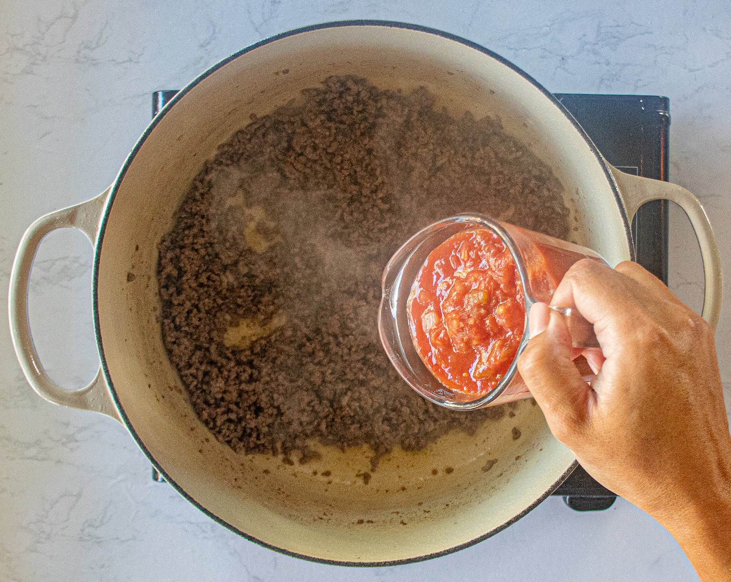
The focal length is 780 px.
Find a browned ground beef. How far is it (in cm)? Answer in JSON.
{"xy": [325, 261], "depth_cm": 45.8}
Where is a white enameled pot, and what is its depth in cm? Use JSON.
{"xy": [270, 483], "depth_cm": 46.9}
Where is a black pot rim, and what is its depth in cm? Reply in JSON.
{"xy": [114, 195], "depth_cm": 40.6}
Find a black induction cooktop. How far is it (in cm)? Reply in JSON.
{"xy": [627, 152], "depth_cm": 43.0}
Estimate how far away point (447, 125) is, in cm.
46.6
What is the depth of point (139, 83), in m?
0.48
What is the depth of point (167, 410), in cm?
45.6
